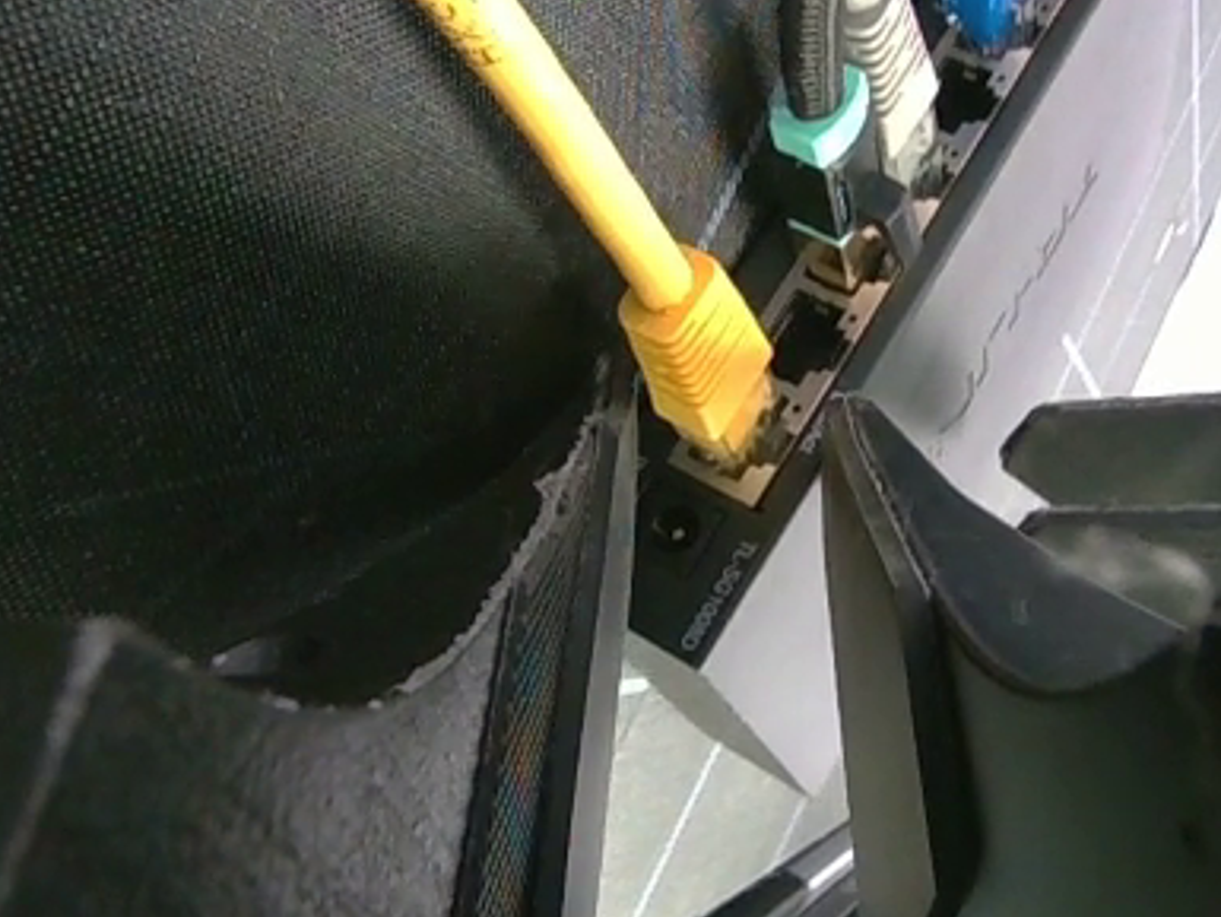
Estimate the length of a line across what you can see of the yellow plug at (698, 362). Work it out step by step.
Real size ≈ 1.4 cm
Endpoints: (650, 394), (756, 325)
Apparent size = √((756 - 650)² + (394 - 325)²) = 126 px
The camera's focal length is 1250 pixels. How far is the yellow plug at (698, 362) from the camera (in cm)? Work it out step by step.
Depth = focal length × real size / apparent size = 1250 × 1.4 / 126 = 13.9 cm
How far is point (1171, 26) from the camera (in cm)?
23.3
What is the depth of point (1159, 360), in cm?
70.3
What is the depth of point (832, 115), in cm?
13.9
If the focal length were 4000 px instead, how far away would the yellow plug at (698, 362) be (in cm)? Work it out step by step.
Depth = focal length × real size / apparent size = 4000 × 1.4 / 126 = 44.4 cm
